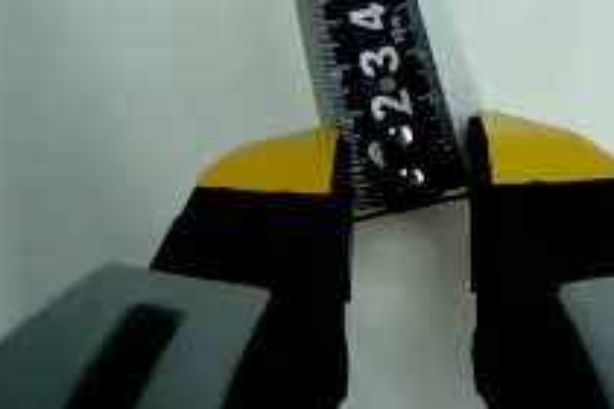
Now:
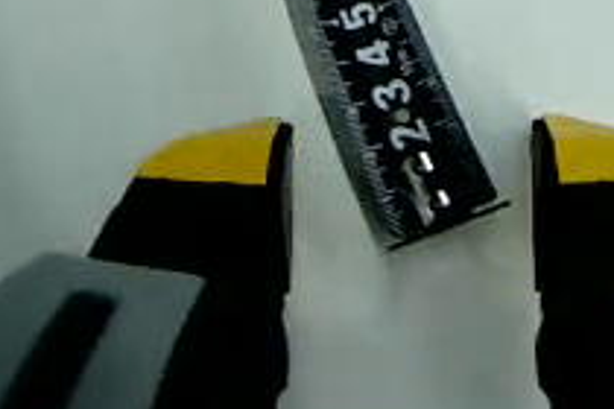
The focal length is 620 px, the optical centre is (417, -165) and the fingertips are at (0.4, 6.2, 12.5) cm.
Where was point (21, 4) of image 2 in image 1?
out of view
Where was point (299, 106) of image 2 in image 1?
[291, 74]
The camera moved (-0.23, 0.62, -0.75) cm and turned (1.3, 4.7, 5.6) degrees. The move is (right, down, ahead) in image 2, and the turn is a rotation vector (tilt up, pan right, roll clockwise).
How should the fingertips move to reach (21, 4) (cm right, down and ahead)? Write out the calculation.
In image 1: out of view, so can't triangulate
Depth by eye ≈ 15.2 cm
Right of the camera ≈ -11.7 cm
Down from the camera ≈ 5.0 cm
Offset = (right, down, depth) − fingertips = (-11.7, 5.0, 15.2) − (0.4, 6.2, 12.5) = (-12.1, -1.2, 2.7) cm
Between the fingers? no
